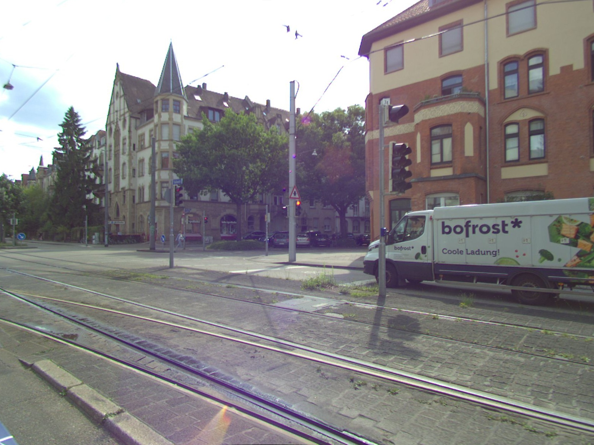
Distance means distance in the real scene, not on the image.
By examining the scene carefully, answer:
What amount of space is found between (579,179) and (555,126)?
9.15 feet

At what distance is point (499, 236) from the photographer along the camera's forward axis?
352 inches

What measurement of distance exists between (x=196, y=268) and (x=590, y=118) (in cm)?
2004

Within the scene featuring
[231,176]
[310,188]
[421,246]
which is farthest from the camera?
[310,188]

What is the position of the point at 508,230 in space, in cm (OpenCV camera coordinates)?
(476, 18, 880)

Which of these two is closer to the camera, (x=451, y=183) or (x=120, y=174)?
(x=451, y=183)

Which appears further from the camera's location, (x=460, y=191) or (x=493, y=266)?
(x=460, y=191)

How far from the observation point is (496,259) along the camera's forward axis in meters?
8.96

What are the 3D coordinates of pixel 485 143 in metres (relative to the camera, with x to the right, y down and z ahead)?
(10.38, -4.24, 21.37)

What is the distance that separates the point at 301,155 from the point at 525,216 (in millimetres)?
34613

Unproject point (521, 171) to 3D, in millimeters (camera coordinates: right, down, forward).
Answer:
(11732, -2591, 20388)

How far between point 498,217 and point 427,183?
12825 mm

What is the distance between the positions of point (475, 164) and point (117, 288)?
1833 centimetres

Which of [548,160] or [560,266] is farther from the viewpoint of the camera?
[548,160]

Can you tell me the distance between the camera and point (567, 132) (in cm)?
1916

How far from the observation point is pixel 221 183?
3083 centimetres

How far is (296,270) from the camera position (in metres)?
17.2

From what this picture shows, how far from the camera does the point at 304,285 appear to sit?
11.2m

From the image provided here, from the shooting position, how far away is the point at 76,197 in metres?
55.1

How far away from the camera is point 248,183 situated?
35.4 m

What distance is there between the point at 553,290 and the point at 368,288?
455cm

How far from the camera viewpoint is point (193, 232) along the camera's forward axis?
51.6 metres

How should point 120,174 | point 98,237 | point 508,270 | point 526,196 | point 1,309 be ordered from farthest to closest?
point 120,174
point 98,237
point 526,196
point 508,270
point 1,309
